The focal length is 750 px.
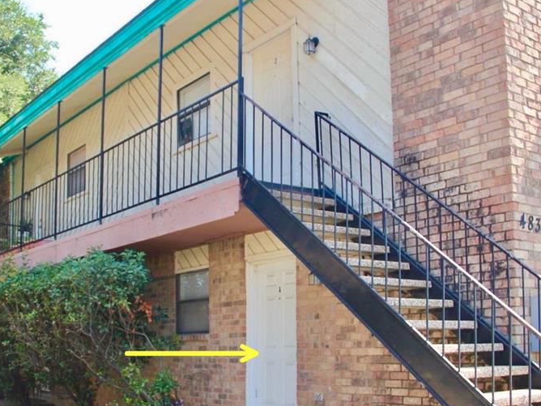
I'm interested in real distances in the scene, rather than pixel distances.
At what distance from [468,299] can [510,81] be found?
2.03 metres

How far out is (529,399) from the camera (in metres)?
5.57

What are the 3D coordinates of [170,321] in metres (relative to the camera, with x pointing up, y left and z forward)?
(-1.69, 1.43, 10.67)

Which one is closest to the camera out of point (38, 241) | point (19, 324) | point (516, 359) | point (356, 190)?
point (516, 359)

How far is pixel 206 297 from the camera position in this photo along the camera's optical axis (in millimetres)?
10033

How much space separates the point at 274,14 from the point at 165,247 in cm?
344

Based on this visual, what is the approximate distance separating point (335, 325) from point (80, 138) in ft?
26.8

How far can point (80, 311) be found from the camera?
8986 millimetres

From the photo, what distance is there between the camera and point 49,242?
12081mm

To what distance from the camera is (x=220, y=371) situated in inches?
373

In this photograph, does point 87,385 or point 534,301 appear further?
point 87,385

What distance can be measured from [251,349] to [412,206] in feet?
9.11

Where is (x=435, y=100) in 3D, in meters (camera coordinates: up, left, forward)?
(1.01, -1.62, 7.59)

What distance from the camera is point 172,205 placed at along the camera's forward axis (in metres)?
8.88

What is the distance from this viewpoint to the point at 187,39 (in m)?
11.3

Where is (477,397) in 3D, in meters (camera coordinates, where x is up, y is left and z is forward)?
(-1.36, -1.44, 5.37)

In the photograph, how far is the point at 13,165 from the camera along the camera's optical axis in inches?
687

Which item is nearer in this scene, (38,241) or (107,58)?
(107,58)

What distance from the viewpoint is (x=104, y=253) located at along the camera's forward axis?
9480mm

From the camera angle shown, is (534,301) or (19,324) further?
(19,324)

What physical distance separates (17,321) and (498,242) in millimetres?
6456

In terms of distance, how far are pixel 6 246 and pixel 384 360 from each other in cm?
996

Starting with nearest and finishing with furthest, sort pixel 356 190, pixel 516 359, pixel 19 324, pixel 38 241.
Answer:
pixel 516 359 → pixel 356 190 → pixel 19 324 → pixel 38 241
